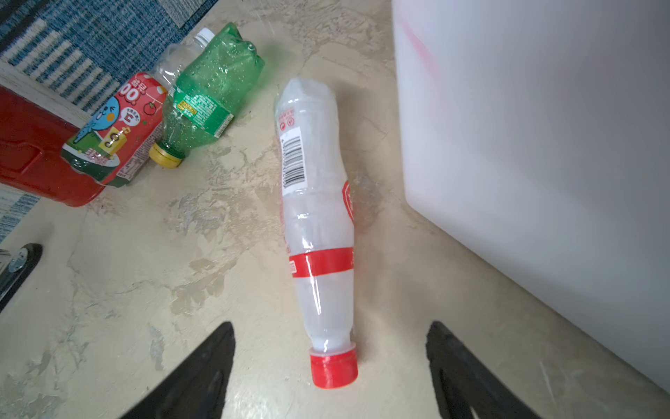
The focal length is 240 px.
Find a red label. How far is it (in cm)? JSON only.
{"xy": [331, 261], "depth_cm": 15.4}
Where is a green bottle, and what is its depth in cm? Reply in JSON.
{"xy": [213, 86], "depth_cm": 24.7}
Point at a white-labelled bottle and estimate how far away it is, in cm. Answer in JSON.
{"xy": [315, 185], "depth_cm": 16.1}
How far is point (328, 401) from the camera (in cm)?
16.2
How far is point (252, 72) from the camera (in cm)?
26.4
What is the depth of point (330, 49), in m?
0.29
